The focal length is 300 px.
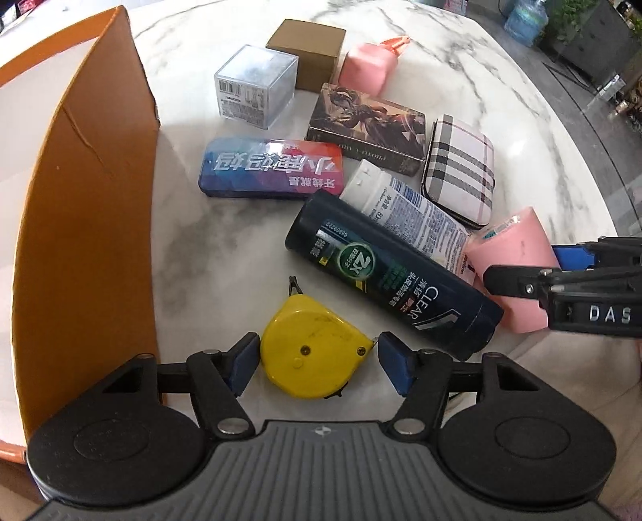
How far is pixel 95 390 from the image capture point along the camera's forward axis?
0.061 m

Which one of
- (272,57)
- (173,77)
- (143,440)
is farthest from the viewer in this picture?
(173,77)

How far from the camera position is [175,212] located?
19.2 cm

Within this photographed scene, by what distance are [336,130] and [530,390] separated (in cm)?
20.0

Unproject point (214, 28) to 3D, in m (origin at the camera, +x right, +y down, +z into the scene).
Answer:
(-0.141, -0.308, 0.272)

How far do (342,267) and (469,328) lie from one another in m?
0.090

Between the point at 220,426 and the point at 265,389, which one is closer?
the point at 220,426

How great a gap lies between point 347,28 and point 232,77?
22.4 cm

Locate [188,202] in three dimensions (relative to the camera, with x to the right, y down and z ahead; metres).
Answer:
(-0.097, -0.047, 0.195)

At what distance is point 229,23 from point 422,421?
44.0cm

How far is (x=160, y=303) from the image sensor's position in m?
0.175

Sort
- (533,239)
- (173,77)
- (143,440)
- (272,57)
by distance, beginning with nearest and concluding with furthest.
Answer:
1. (143,440)
2. (533,239)
3. (272,57)
4. (173,77)

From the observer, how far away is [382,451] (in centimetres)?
5.3

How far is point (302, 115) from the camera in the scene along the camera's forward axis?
23.1 centimetres

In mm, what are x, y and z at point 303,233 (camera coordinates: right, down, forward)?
(-12, -20, 175)

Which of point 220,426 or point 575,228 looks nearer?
point 220,426

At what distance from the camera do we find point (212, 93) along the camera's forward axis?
23.2cm

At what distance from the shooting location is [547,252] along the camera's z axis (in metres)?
0.154

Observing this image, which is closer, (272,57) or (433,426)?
(433,426)

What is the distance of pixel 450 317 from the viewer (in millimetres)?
174

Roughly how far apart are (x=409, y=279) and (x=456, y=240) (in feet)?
0.179

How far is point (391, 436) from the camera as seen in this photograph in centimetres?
5.9

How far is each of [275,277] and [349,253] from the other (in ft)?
0.162
